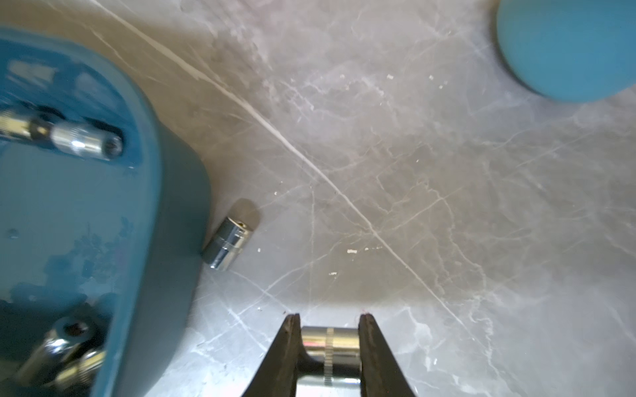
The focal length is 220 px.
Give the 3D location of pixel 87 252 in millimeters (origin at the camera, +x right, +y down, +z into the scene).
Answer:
(-141, 29, 134)

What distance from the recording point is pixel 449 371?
0.451 ft

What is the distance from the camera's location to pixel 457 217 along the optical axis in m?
0.148

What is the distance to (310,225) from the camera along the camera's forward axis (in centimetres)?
14.3

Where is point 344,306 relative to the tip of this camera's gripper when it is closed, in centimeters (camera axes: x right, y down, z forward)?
(1.3, 1.1, 4.3)

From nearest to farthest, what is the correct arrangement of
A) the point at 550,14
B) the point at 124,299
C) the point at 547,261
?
the point at 124,299
the point at 550,14
the point at 547,261

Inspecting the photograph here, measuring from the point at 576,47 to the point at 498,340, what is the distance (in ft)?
0.540

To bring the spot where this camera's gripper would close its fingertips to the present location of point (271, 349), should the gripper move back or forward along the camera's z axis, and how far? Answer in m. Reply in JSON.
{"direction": "back", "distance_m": 0.021}

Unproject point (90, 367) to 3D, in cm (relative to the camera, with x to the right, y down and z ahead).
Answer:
(-12.0, 8.1, 11.6)

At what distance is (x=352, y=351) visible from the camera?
8.0 centimetres

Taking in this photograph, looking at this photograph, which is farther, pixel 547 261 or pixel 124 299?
pixel 547 261

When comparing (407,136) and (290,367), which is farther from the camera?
(407,136)

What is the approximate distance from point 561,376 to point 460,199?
0.120 m

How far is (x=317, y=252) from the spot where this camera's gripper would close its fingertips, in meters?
0.050

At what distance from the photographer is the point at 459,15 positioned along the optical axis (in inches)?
6.49

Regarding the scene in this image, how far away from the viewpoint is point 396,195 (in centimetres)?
14.8

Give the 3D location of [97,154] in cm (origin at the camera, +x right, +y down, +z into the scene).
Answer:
(-12.9, -2.4, 12.8)

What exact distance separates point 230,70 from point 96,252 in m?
0.134

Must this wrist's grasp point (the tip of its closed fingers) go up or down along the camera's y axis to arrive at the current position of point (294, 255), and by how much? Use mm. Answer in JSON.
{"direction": "up", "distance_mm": 18}

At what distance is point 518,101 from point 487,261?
0.357 feet

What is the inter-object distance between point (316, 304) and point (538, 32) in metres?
0.203

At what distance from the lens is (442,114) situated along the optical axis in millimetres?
155

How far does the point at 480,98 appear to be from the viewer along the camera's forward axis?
15.8 cm

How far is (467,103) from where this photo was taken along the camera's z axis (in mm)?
157

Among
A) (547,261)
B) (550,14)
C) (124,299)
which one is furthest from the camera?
(547,261)

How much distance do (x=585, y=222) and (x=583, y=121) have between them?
68 millimetres
